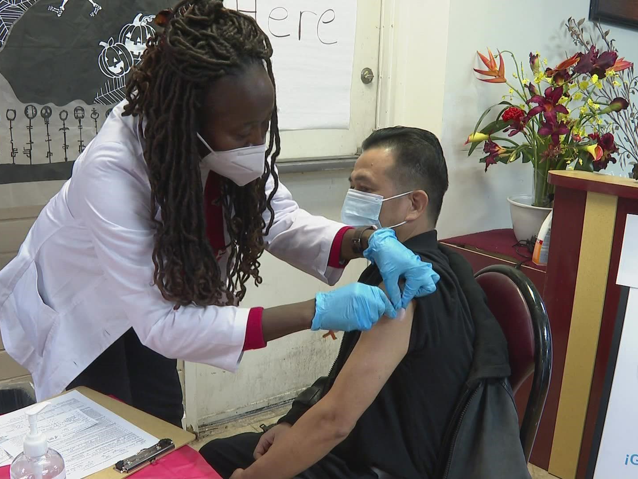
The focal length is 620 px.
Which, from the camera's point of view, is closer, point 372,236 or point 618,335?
point 372,236

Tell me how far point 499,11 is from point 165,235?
217cm

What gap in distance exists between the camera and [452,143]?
2656 mm

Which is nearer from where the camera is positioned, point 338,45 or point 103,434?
point 103,434

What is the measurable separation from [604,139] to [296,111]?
119cm

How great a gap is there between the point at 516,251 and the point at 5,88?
5.99 ft

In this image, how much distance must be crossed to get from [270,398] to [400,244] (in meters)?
1.58

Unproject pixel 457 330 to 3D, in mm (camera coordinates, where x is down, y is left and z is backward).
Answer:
(170, -257, -1156)

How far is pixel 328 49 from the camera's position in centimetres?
236

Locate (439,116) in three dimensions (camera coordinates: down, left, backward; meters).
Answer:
(-0.51, -0.50, -2.59)

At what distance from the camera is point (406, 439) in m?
1.17

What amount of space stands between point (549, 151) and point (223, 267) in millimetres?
1548

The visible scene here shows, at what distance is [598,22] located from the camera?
3.19 m

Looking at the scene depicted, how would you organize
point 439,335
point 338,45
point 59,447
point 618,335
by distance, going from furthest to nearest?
point 338,45 → point 618,335 → point 439,335 → point 59,447

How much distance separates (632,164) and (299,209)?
8.80 ft

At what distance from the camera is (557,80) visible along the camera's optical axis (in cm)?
243

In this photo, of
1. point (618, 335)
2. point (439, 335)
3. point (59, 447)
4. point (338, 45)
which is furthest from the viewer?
point (338, 45)

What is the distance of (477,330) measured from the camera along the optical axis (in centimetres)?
118

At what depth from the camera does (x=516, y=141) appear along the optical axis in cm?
292

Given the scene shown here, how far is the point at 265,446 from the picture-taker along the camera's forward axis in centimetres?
130

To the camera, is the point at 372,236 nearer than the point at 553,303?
Yes

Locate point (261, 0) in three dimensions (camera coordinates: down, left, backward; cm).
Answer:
(-83, 20, -215)

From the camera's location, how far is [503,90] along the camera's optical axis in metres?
2.80
